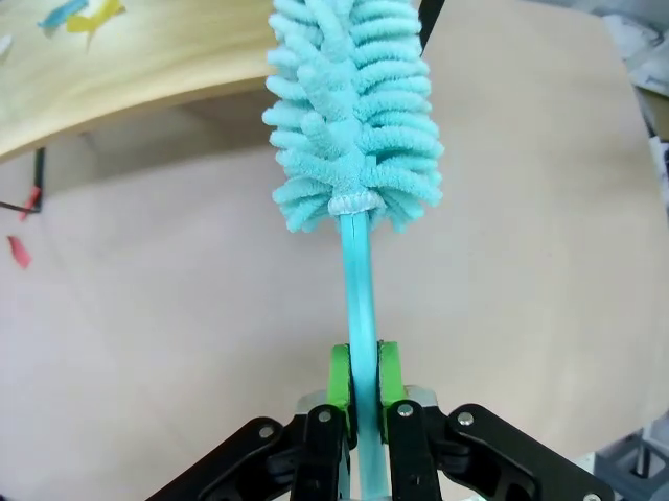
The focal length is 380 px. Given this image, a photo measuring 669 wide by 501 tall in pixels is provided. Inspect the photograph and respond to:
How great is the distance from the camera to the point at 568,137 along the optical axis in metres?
0.383

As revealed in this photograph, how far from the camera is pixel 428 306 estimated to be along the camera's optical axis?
1.197 feet

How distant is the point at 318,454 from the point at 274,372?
27.0cm

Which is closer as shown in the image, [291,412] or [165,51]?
[165,51]

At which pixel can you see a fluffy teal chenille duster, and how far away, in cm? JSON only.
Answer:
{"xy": [351, 115], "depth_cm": 12.8}

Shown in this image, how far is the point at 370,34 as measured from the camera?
12.6 cm

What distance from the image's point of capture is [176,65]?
20.2 centimetres

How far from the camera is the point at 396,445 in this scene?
97 millimetres

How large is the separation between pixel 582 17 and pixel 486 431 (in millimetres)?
594

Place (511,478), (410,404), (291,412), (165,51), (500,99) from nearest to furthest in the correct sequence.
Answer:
1. (511,478)
2. (410,404)
3. (165,51)
4. (291,412)
5. (500,99)

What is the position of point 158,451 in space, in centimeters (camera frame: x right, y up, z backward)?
(-19.6, -21.2, -34.4)

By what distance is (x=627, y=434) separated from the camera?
373mm

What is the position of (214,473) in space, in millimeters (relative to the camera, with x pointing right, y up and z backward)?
(-35, -61, -91)

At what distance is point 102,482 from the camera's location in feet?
1.106

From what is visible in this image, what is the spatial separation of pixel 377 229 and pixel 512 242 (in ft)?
0.480

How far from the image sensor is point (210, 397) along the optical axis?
1.150 ft

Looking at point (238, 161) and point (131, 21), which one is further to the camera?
point (238, 161)

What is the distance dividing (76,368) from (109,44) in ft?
1.109
